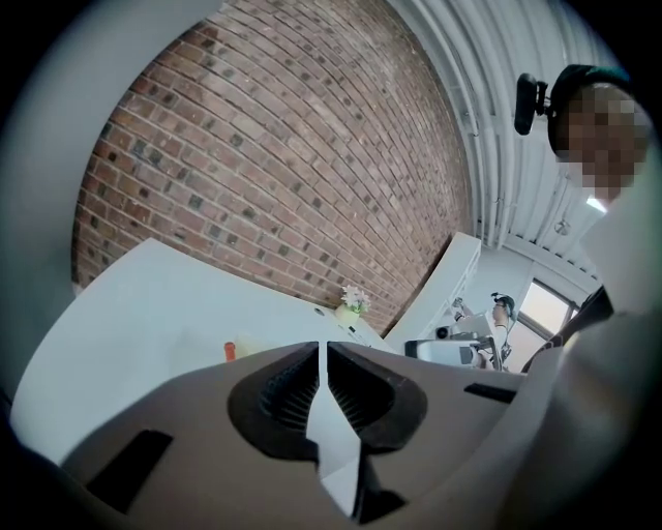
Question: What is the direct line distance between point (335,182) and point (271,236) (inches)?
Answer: Roughly 13.1in.

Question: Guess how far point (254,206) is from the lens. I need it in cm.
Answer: Roughly 48.0cm.

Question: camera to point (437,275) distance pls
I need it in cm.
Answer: Roughly 128.1cm.

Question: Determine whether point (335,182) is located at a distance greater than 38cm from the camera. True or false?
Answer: True.

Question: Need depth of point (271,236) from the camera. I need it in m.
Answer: Roughly 0.552m.

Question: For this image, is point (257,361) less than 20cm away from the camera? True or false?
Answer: True.

